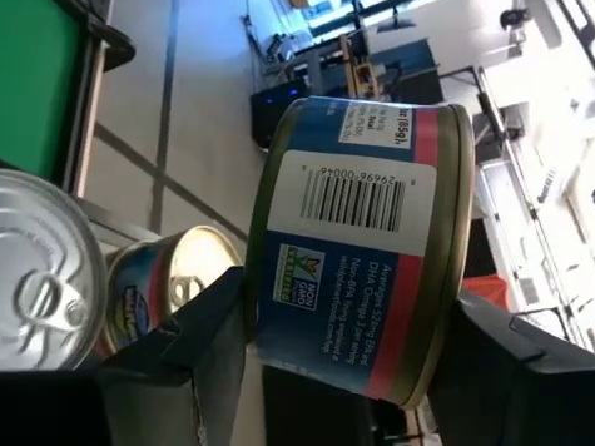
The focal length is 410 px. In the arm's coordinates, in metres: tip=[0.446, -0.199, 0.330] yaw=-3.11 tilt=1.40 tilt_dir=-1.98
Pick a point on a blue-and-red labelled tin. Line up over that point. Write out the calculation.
Blue-and-red labelled tin: at (361, 222)
Where the gripper would land: (11, 354)
Offset right in the image ≈ -0.025 m, ignoring height (the point only appears right of the landing spot because of the viewpoint)
Offset up in the image ≈ -0.002 m
Image right, in the arm's axes = (cos(yaw), sin(yaw)) = (cos(-3.11), sin(-3.11)) = (-1.000, -0.032)
Image up, in the arm's axes = (-sin(yaw), cos(yaw)) = (0.032, -1.000)
Move = offset right * image right + offset up * image up = -0.025 * (-1.000, -0.032) + (-0.002) * (0.032, -1.000) = (0.025, 0.003) m
Target = tip + move = (0.446, -0.199) + (0.025, 0.003) = (0.471, -0.196) m
Length of the move = sqrt(0.025^2 + 0.003^2) = 0.025 m
Already lined up (within 0.02 m)? 0.025 >= 0.02, so no
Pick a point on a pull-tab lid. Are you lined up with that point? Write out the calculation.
Pull-tab lid: at (1, 268)
Where the gripper would land: (11, 354)
Offset right in the image ≈ -0.018 m
Offset up in the image ≈ 0.024 m
Image right, in the arm's axes = (cos(yaw), sin(yaw)) = (cos(-3.11), sin(-3.11)) = (-1.000, -0.032)
Image up, in the arm's axes = (-sin(yaw), cos(yaw)) = (0.032, -1.000)
Move = offset right * image right + offset up * image up = -0.018 * (-1.000, -0.032) + 0.024 * (0.032, -1.000) = (0.019, -0.023) m
Target = tip + move = (0.446, -0.199) + (0.019, -0.023) = (0.465, -0.222) m
Length of the move = sqrt(0.019^2 + (-0.023)^2) = 0.030 m
Lined up (within 0.02 m)? 0.030 >= 0.02, so no
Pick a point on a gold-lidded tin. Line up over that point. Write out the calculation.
Gold-lidded tin: at (163, 271)
Where the gripper would land: (11, 354)
Offset right in the image ≈ 0.045 m
Offset up in the image ≈ 0.060 m
Image right, in the arm's axes = (cos(yaw), sin(yaw)) = (cos(-3.11), sin(-3.11)) = (-1.000, -0.032)
Image up, in the arm's axes = (-sin(yaw), cos(yaw)) = (0.032, -1.000)
Move = offset right * image right + offset up * image up = 0.045 * (-1.000, -0.032) + 0.060 * (0.032, -1.000) = (-0.043, -0.061) m
Target = tip + move = (0.446, -0.199) + (-0.043, -0.061) = (0.403, -0.260) m
Length of the move = sqrt((-0.043)^2 + (-0.061)^2) = 0.075 m
Already lined up (within 0.02 m)? 0.075 >= 0.02, so no
